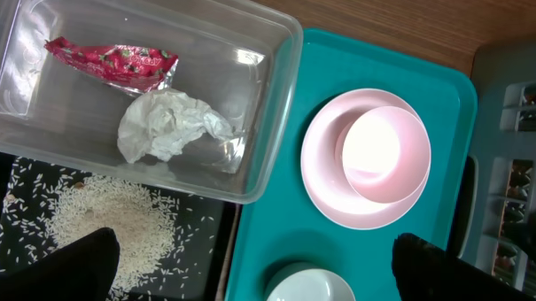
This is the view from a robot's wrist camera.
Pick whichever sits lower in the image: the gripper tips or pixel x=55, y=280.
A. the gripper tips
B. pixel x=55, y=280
B
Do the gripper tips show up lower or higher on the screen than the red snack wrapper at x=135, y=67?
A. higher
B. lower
B
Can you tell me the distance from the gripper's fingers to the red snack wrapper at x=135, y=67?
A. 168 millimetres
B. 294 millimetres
B
